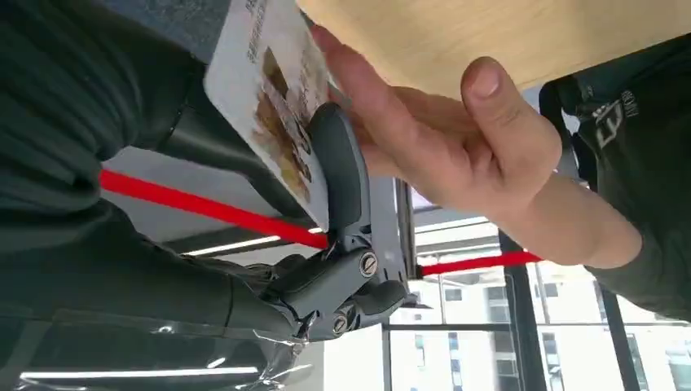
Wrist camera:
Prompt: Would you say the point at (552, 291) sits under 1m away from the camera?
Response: no

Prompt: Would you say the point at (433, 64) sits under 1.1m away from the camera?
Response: yes

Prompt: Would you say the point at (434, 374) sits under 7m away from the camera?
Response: yes

